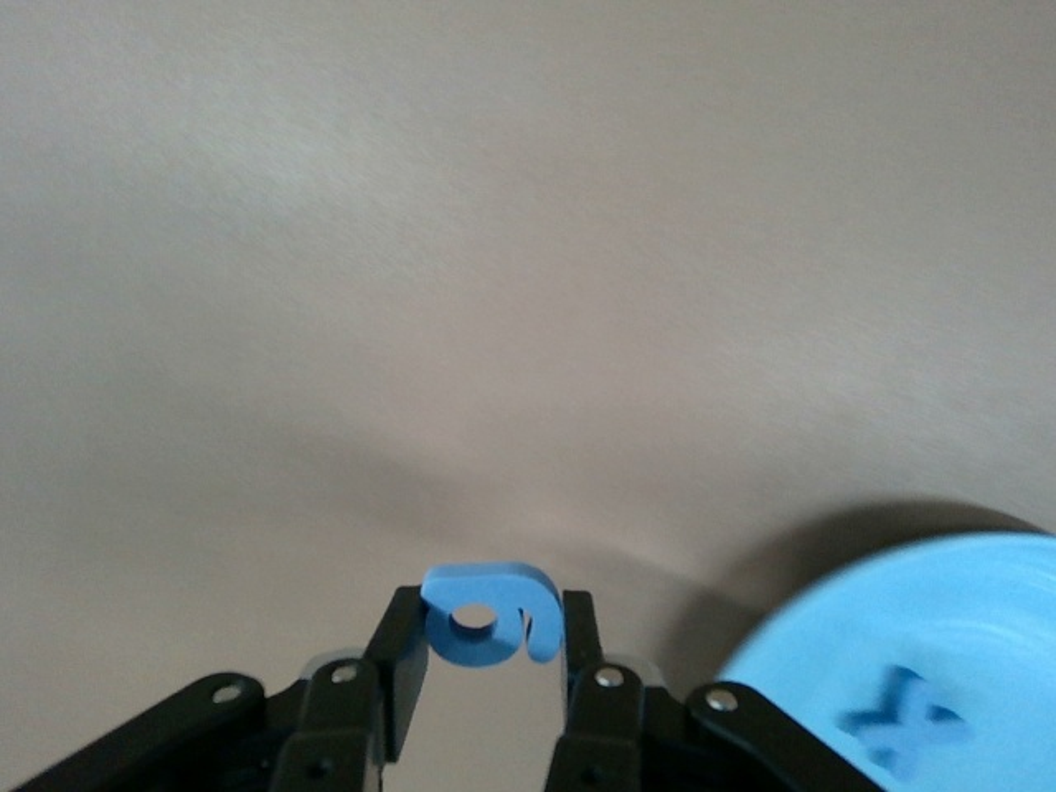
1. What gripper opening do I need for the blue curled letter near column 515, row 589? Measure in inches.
1.3 in wide.
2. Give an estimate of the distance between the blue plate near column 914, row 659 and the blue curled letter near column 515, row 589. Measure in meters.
Just about 0.160 m.
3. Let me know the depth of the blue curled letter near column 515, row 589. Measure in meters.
About 0.149 m from the camera.
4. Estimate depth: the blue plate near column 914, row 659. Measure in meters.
Around 0.220 m.
